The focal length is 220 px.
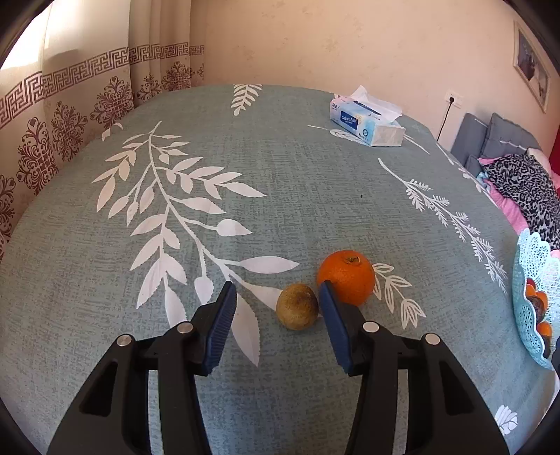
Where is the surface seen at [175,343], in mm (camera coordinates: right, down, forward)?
(-35, 39, 61)

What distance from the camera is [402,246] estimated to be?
7.09 inches

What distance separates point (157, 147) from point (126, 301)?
0.215m

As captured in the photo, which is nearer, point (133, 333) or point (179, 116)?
point (133, 333)

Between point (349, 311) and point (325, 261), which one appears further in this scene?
point (325, 261)

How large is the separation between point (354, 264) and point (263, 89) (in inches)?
17.78

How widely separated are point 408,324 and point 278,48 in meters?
1.155

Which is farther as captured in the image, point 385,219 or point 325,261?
point 385,219

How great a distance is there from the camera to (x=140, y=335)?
0.343ft

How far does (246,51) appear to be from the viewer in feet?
2.527

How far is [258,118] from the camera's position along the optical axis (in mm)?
330

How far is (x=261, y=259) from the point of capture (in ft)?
0.514

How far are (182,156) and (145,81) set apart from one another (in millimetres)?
407

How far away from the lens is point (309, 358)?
0.111 m

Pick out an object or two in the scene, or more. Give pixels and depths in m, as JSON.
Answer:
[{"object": "tissue box", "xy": [367, 123], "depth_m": 0.296}, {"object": "small brown-green fruit", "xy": [297, 311], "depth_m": 0.114}, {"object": "orange", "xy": [346, 276], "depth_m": 0.121}]

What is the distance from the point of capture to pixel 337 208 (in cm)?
20.3

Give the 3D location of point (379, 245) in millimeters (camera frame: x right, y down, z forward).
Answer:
(91, 13, 178)

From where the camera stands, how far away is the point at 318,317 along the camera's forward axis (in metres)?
0.131
